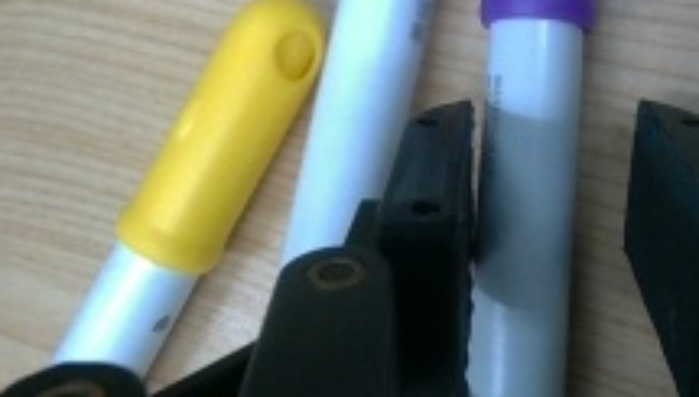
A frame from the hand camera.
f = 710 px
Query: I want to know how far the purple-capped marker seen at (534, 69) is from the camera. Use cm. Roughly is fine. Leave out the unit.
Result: 9
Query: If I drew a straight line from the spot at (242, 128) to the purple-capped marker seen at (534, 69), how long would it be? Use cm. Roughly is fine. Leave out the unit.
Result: 5
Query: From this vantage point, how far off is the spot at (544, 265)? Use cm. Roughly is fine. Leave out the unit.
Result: 9
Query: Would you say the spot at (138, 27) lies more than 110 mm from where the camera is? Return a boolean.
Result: True
